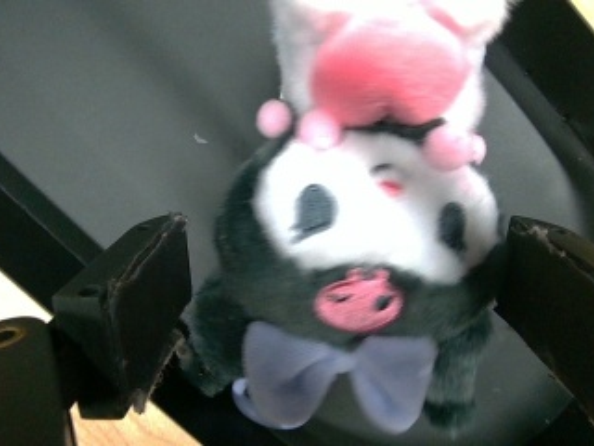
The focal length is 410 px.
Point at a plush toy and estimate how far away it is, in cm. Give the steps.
Pixel: (346, 296)
Opposite edges: (230, 189), (498, 243)
Size in the image = √((498 - 230)² + (243 - 189)²) = 273 px
Physical size ≈ 5.6 cm
Depth = focal length · physical size / size in the image = 410 · 5.6 / 273 = 8.4 cm
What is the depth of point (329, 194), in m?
0.08
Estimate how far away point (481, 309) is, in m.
0.09
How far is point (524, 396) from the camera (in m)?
0.15
